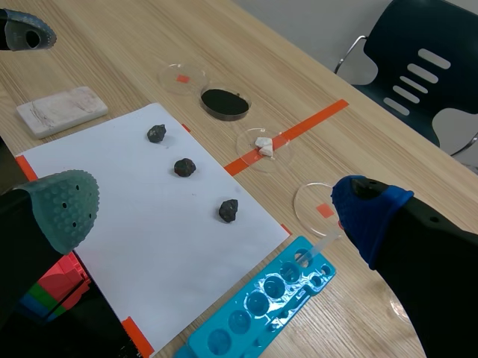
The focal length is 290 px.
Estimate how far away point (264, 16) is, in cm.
121.7
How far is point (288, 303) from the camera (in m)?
0.26
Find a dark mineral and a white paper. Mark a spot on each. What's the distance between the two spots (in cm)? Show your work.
Dark mineral: at (228, 209), depth ≈ 36.1 cm
White paper: at (160, 253), depth ≈ 32.8 cm
Gap across the image ≈ 8.8 cm
Depth gap = 36.1 - 32.8 = 3.3 cm
Distance = √(gap across the image² + depth gap²) = √(8.8² + 3.3²) = 9.4 cm
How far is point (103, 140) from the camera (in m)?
0.40
